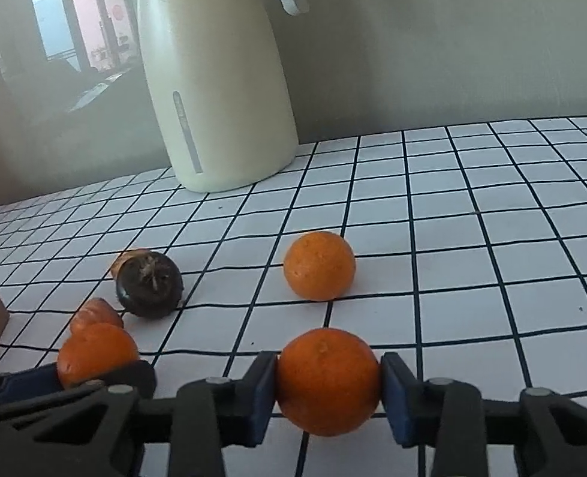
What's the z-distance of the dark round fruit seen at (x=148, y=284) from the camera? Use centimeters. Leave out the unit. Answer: 25.5
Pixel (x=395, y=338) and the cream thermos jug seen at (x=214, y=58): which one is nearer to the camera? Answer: pixel (x=395, y=338)
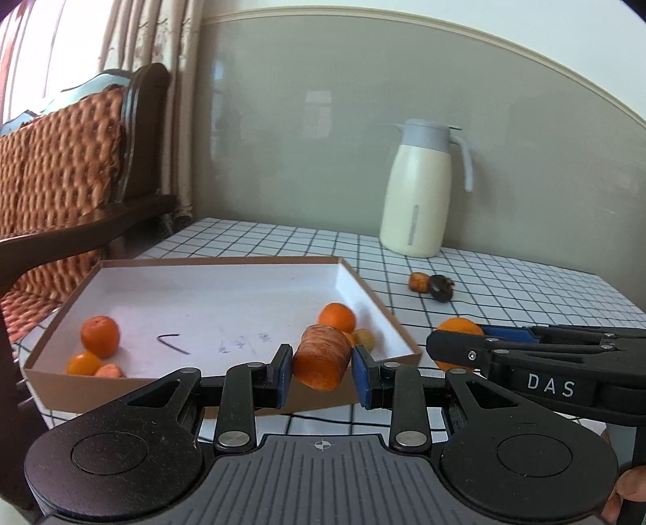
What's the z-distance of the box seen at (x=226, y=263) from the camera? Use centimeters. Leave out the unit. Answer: 36.6
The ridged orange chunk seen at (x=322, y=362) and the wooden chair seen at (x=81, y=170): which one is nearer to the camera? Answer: ridged orange chunk
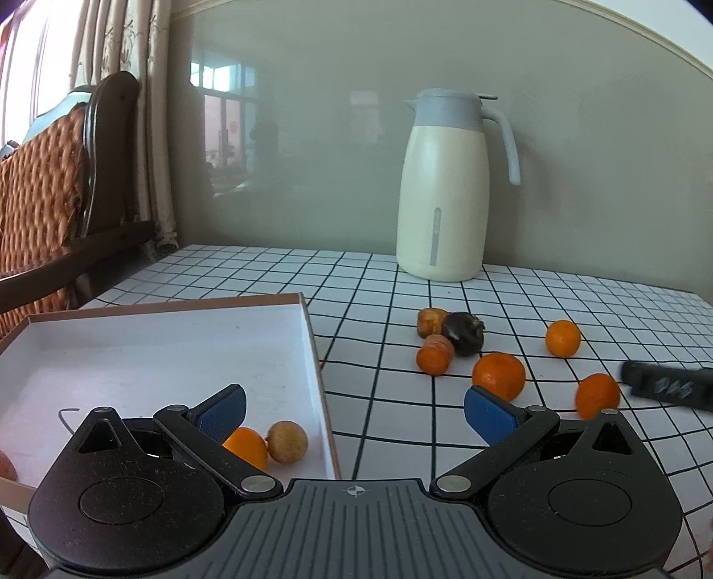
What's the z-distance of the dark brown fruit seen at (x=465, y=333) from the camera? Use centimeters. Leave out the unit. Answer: 28.3
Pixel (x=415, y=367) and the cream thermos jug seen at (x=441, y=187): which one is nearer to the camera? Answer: pixel (x=415, y=367)
